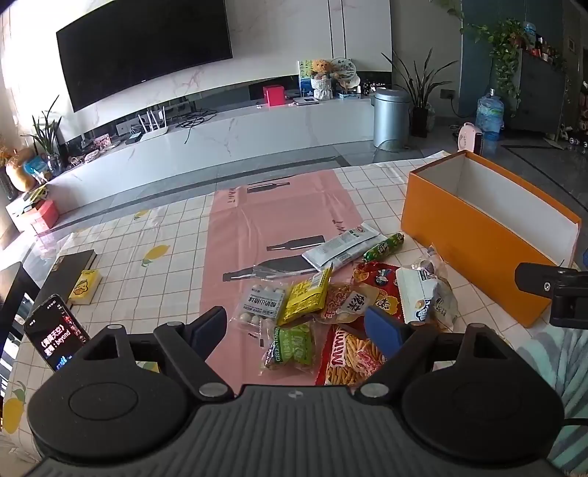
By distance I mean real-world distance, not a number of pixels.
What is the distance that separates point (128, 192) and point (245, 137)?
0.908m

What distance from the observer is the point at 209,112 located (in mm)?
1735

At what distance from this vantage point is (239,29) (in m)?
1.367

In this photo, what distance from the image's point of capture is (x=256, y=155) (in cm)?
176.5

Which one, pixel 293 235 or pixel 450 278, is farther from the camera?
pixel 293 235

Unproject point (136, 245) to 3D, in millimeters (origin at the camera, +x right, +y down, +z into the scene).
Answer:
(-338, 1, 516)

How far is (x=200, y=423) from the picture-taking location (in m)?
0.046

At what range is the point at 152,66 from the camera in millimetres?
1321

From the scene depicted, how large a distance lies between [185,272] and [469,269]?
467 mm

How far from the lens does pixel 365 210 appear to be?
52.8 centimetres

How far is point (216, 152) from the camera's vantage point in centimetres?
168.3

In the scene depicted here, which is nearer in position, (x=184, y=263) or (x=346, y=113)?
(x=184, y=263)

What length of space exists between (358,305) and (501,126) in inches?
103.35

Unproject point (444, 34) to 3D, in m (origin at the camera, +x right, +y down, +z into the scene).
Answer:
(1.270, -1.800, 1.552)

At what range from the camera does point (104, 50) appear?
1.120 meters

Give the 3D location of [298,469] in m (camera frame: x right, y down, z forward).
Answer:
(0.001, 0.040, 0.036)

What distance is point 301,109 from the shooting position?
163.2cm

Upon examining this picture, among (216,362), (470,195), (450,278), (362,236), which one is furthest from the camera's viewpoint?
(470,195)

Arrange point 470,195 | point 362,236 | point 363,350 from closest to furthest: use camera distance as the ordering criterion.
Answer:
point 363,350
point 362,236
point 470,195

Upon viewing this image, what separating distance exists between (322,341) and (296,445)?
0.302m

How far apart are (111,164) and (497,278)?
2057mm

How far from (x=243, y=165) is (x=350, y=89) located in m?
0.952
